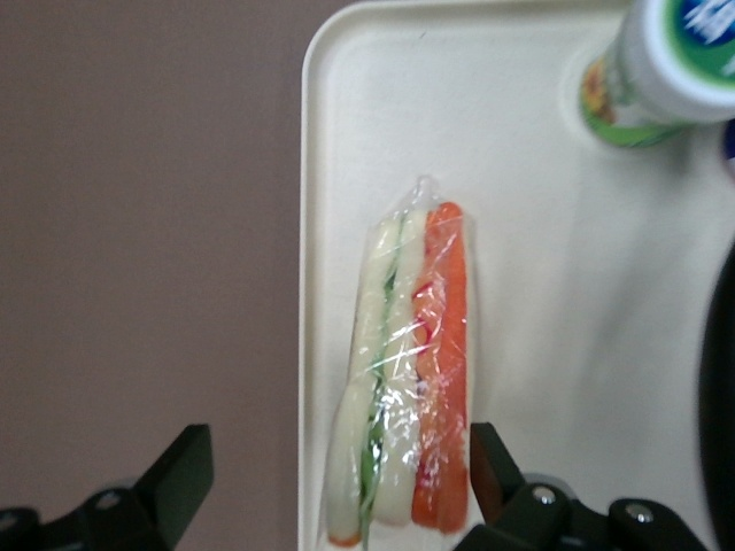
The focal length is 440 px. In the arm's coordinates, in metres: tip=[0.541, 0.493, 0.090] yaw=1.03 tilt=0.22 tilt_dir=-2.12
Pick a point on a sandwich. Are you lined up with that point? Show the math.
Sandwich: at (405, 372)
Going straight down, the gripper lands at: (349, 421)
Offset right in the image ≈ 0.019 m
Offset up in the image ≈ 0.014 m
Image right, in the arm's axes = (cos(yaw), sin(yaw)) = (cos(1.03), sin(1.03)) = (0.515, 0.857)
Image up, in the arm's axes = (-sin(yaw), cos(yaw)) = (-0.857, 0.515)
Move = offset right × image right + offset up × image up = 0.019 × (0.515, 0.857) + 0.014 × (-0.857, 0.515) = (-0.002, 0.023) m
New position = tip + move = (0.541, 0.493) + (-0.002, 0.023) = (0.539, 0.516) m
Length of the move = √((-0.002)² + 0.023²) = 0.023 m
Lined up (within 0.02 m)? 0.023 ≥ 0.02, so no
